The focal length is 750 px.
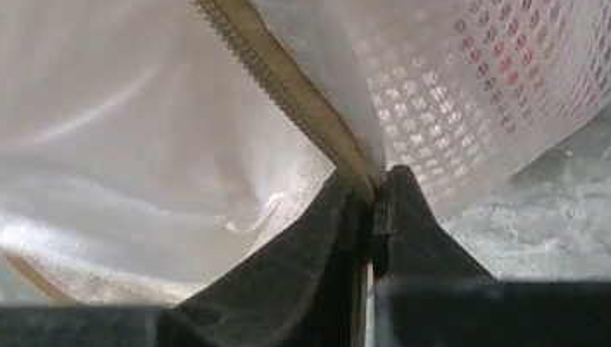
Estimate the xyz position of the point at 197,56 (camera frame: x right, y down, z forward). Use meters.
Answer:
(-0.032, -0.036, 0.230)

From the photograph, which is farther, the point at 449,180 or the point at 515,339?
the point at 449,180

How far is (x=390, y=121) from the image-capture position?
14.3 centimetres

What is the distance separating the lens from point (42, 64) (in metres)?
0.232

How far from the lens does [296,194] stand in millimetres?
214

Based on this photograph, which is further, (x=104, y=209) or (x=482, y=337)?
(x=104, y=209)

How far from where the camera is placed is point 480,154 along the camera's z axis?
0.162 metres

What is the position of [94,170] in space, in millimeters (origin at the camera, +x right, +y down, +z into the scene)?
(-59, -2, 225)

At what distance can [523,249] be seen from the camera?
0.234 metres

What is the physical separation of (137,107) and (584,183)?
0.446ft

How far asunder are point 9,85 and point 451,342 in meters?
0.220

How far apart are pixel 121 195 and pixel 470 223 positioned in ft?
0.354

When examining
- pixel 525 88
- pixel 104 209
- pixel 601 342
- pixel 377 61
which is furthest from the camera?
pixel 104 209

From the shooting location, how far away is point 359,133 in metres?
0.125

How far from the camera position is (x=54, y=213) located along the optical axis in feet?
0.722

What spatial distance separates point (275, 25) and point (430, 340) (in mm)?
81

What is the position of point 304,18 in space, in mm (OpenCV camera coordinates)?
(0, -23, 111)

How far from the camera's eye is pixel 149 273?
0.700 ft

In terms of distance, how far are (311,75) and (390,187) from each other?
26 millimetres

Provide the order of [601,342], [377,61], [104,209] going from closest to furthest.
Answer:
[601,342] → [377,61] → [104,209]

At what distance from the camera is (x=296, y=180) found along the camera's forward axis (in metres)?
0.214

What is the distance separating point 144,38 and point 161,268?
0.231ft

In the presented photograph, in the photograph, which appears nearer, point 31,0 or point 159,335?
point 159,335
